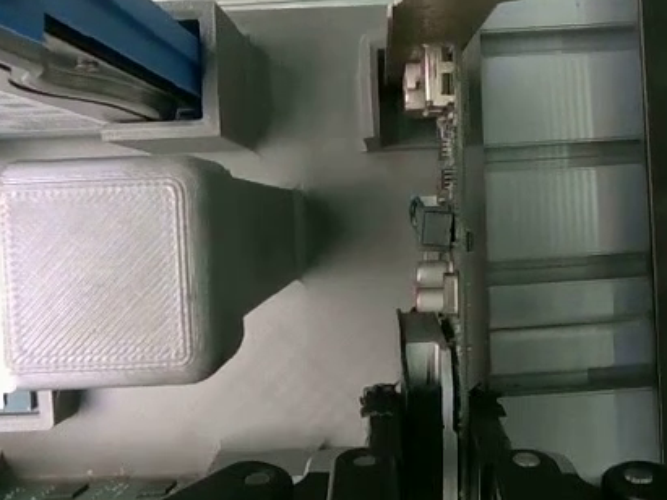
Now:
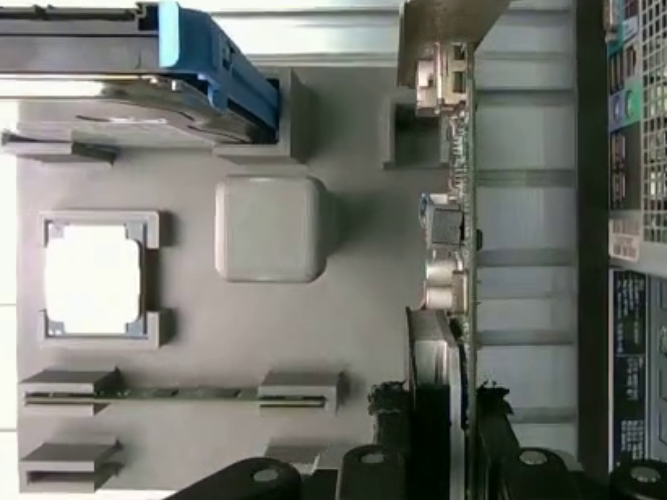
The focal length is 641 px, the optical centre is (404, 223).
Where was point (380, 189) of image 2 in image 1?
[362, 179]
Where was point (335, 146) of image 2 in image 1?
[295, 121]
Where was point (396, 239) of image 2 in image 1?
[386, 246]
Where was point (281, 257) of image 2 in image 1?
[128, 336]
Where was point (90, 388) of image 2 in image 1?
out of view
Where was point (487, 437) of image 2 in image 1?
on the gripper
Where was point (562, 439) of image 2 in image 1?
out of view
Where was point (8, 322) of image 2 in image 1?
out of view
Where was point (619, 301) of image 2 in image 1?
out of view
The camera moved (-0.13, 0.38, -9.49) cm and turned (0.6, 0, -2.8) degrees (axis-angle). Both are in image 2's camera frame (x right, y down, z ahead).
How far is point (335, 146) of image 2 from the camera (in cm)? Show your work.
Match in image 1: (295, 121)
Lens distortion: small
Without the rotation = (295, 121) rotated by (-0.6, 0, 2.8) degrees = (300, 123)
Parallax in x = 300 - 335 = -35 px
Pixels from centre = 300 - 404 = -104 px
Depth = (focal length * move right - pixels from centre * move ahead) / parallax = (641 * (-0.13) - (-104) * (-9.49)) / (-35) = (-83.33 - 986.96) / (-35) = -1070.29 / (-35) = 30.6 cm
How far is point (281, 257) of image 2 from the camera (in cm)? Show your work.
Match in image 1: (128, 336)
Lens distortion: small
Without the rotation = (128, 336) rotated by (-0.6, 0, 2.8) degrees = (122, 329)
Parallax in x = 122 - 281 = -159 px
Pixels from centre = 122 - 404 = -282 px
Depth = (focal length * move right - pixels from centre * move ahead) / parallax = (641 * (-0.13) - (-282) * (-9.49)) / (-159) = (-83.33 - 2676.18) / (-159) = -2759.51 / (-159) = 17.4 cm
